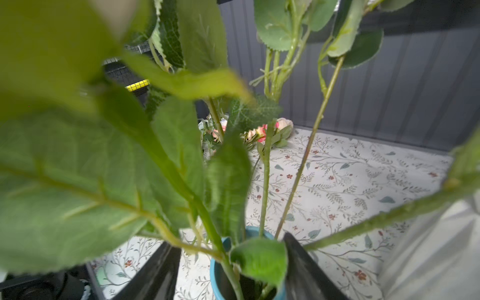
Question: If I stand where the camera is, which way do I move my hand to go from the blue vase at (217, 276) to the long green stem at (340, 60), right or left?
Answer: right

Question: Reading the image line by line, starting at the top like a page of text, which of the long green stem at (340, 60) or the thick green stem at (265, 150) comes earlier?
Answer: the long green stem

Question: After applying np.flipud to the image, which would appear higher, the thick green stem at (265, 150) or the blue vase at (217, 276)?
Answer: the blue vase

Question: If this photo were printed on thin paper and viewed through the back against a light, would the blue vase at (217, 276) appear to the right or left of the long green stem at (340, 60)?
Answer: right

